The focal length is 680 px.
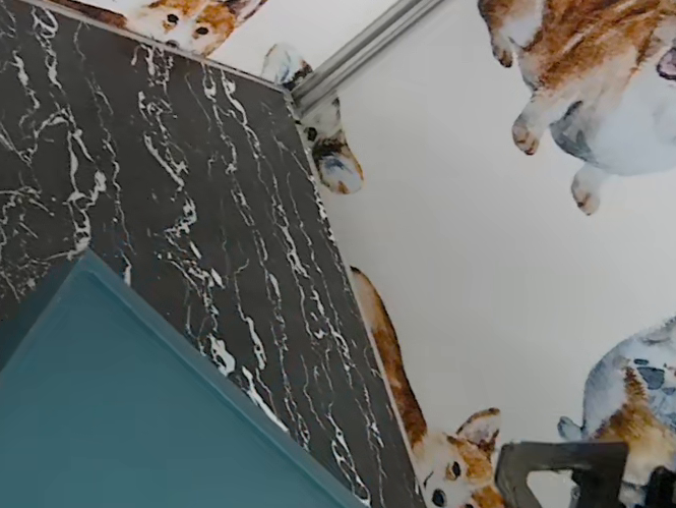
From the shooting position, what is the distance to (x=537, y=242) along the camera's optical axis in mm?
827

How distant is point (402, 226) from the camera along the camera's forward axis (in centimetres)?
93.5

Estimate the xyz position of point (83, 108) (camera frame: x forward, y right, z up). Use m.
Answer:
(0.640, -0.247, 0.132)

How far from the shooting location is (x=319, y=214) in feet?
2.898

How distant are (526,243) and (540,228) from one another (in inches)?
0.95

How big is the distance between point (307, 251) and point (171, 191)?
0.202m

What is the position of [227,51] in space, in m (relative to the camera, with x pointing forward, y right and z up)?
(0.883, -0.149, 0.252)

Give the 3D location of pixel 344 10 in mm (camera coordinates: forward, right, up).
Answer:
(901, 5, 307)

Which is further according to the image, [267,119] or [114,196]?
[267,119]

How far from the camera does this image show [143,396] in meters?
0.291

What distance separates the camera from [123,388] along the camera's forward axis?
28.4 cm

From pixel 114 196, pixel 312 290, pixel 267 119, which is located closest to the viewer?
pixel 114 196

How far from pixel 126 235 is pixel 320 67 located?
0.472 meters

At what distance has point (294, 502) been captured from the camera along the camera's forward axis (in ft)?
1.091

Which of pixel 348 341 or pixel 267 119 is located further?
pixel 267 119

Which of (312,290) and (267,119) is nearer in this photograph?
(312,290)

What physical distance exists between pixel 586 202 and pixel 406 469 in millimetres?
355

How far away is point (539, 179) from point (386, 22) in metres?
0.298

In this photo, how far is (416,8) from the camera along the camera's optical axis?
2.993ft

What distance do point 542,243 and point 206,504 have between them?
2.024 ft

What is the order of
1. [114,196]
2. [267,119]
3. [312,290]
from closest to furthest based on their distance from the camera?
[114,196] → [312,290] → [267,119]

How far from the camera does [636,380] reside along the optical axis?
75.6 centimetres

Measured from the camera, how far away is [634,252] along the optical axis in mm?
763
